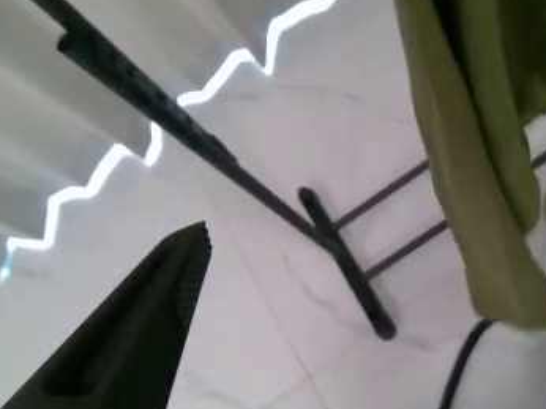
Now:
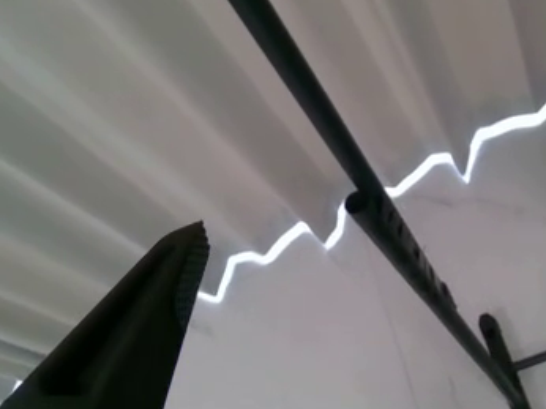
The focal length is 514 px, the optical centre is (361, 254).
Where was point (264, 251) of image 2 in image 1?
[84, 183]
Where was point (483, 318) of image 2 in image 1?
[302, 191]
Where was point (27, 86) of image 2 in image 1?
out of view
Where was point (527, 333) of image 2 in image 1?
[342, 195]
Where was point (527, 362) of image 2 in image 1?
[345, 219]
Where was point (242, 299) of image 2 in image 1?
[72, 236]
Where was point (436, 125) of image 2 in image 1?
[225, 20]
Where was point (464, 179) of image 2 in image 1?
[266, 71]
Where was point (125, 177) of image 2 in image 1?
out of view
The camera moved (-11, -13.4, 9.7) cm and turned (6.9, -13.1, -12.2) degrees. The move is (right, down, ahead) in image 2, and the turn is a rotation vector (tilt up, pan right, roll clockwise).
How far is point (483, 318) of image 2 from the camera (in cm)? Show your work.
Match in image 1: (302, 191)
Lens distortion: small
Without the rotation = (302, 191) rotated by (-6.9, 13.1, 12.2) degrees = (427, 254)
Shift in y = 254 − 318 = -64 px
Pixels from centre = 254 − 254 = 0 px
Depth = (focal length × move down − pixels from centre × move ahead) ÷ shift = (514 × (-13.4) − 0 × 9.7) ÷ (-64) = (-6887.6 − 0) ÷ (-64) = -6887.6 ÷ (-64) = 107.6 cm
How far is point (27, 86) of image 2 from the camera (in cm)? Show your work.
Match in image 1: out of view, so can't triangulate
Depth by eye ≈ 93.2 cm
